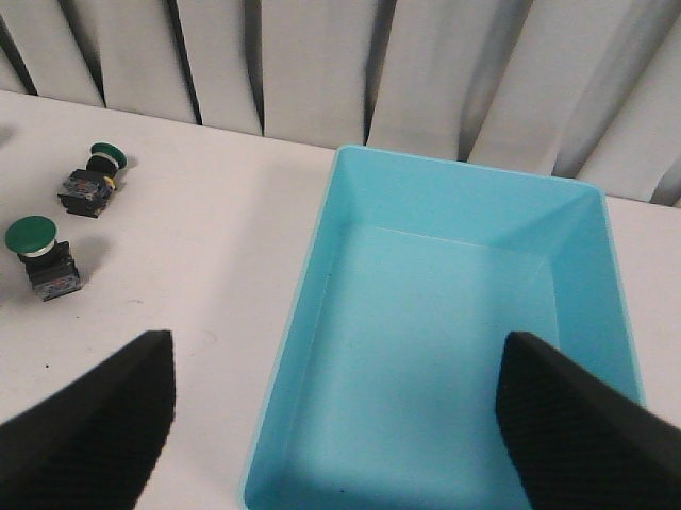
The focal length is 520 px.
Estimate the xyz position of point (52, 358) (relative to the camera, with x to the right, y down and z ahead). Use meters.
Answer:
(-0.238, 0.097, 0.443)

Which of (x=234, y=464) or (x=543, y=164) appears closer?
(x=234, y=464)

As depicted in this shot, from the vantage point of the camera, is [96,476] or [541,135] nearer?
[96,476]

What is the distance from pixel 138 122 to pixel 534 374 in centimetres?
62.6

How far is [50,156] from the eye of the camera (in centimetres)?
59.0

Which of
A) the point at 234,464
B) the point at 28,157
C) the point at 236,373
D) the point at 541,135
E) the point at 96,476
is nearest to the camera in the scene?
the point at 96,476

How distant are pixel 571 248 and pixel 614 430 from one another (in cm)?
44.8

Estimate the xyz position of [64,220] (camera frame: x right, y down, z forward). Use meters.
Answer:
(-0.276, -0.022, 0.535)

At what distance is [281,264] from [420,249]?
0.14m

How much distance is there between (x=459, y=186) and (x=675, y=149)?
0.756 ft

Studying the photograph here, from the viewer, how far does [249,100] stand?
1.947 feet

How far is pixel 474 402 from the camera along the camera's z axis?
442 mm

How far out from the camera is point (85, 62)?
23.98 inches

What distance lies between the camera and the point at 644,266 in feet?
1.77

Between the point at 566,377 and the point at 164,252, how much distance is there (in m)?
0.48

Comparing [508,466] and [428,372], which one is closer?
[508,466]

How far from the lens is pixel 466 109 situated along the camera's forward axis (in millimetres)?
565

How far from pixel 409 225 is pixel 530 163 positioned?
160 mm

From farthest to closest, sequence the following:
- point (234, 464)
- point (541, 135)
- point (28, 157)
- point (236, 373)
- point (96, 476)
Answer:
1. point (28, 157)
2. point (541, 135)
3. point (236, 373)
4. point (234, 464)
5. point (96, 476)

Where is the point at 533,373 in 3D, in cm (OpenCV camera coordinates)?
(3.7, 2.5, 10.0)

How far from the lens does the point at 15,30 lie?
570 millimetres

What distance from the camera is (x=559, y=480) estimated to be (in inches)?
3.61

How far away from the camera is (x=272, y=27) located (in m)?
0.50
